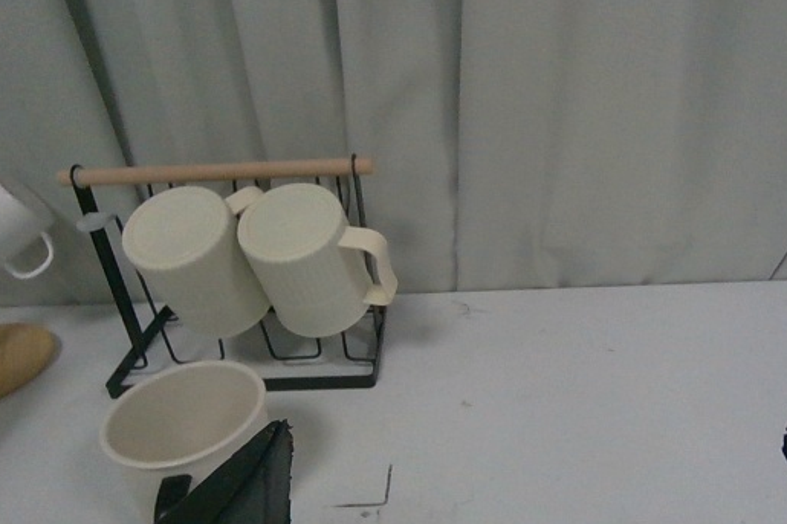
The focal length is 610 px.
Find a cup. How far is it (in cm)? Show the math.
Position in the image: (14, 219)
Edges: (14, 181), (14, 277)
Size in the image = 277 − 181 = 96 px
Real size ≈ 8.1 cm
Distance from the camera = focal length × real size ÷ size in the image = 610 × 8.1 ÷ 96 = 51.5 cm
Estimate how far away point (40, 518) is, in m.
0.40
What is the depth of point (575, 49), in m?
0.48
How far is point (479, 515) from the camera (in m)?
0.40
